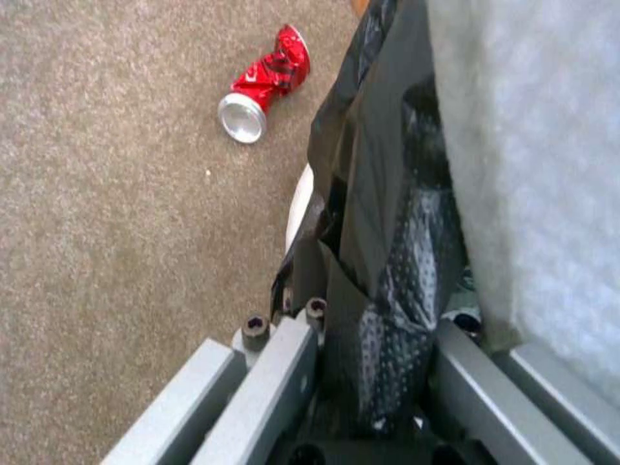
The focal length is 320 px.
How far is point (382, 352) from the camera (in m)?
0.071
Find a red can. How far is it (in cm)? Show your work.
Pixel: (264, 81)
Opposite edges: (246, 70), (282, 97)
Apparent size = √((282 - 246)² + (97 - 70)²) = 45 px
Physical size ≈ 5.0 cm
Depth = focal length · physical size / apparent size = 320 · 5.0 / 45 = 35.6 cm
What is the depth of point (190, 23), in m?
0.393
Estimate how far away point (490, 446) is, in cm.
6.6
